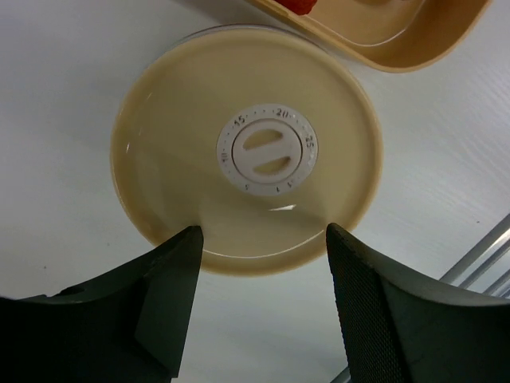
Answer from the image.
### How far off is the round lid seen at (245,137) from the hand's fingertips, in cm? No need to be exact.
About 5 cm straight-line.

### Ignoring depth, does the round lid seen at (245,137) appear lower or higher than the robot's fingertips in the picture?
In the picture, the round lid seen at (245,137) appears higher than the robot's fingertips.

